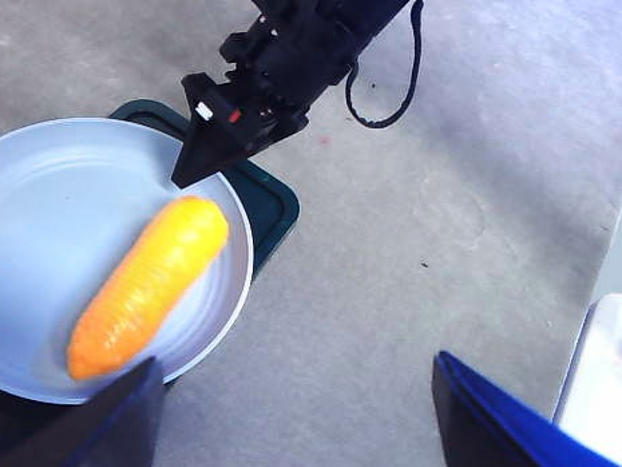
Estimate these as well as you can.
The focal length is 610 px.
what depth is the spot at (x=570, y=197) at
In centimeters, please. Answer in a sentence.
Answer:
In this image, the depth of the spot at (x=570, y=197) is roughly 56.2 cm.
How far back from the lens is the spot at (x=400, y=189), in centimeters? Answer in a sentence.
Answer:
The depth of the spot at (x=400, y=189) is 51.7 cm.
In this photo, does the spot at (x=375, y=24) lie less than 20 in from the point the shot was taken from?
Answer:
Yep
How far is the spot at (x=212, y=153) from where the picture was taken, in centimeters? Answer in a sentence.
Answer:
In camera coordinates, the spot at (x=212, y=153) has a depth of 40.7 cm.
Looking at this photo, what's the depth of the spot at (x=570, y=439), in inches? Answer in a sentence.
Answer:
The camera is separated from the spot at (x=570, y=439) by 3.5 in.
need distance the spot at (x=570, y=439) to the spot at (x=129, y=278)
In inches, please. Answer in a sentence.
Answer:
The segment joining the spot at (x=570, y=439) and the spot at (x=129, y=278) has a length of 12.6 in.
